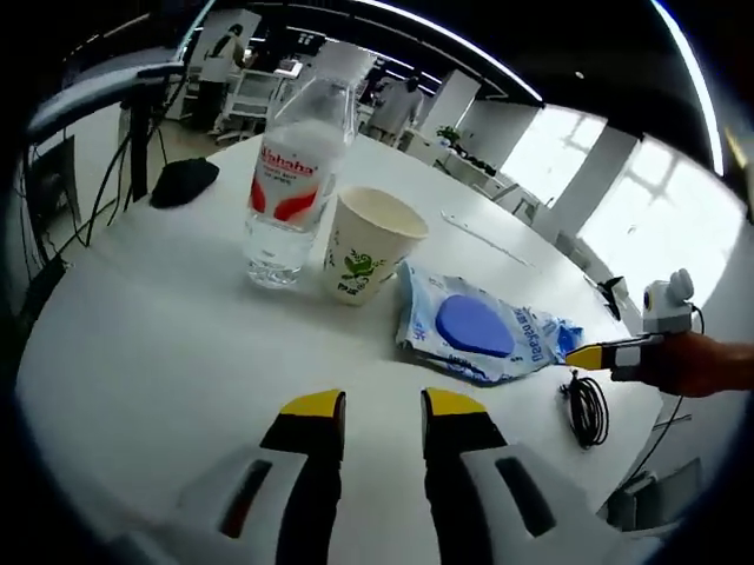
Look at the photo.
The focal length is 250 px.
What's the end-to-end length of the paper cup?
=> The overall length of the paper cup works out to 9.4 cm.
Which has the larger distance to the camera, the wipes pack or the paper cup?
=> Between the wipes pack and the paper cup, the object deeper in the scene is the wipes pack.
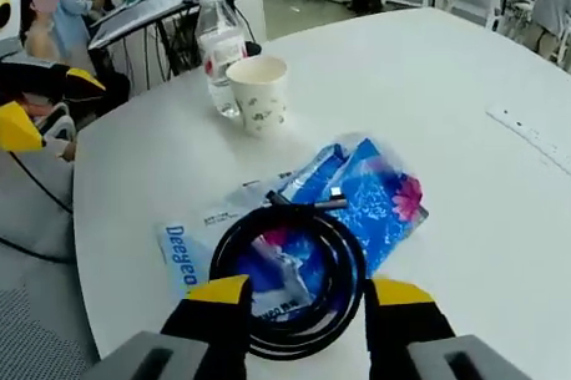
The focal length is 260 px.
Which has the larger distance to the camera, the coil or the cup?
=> Between the coil and the cup, the object deeper in the scene is the cup.
